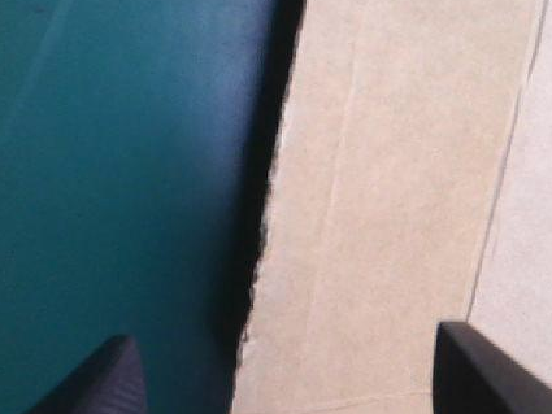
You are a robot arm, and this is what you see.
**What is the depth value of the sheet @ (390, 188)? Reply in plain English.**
From the viewpoint of this photo, the sheet @ (390, 188) is 22.2 cm away.

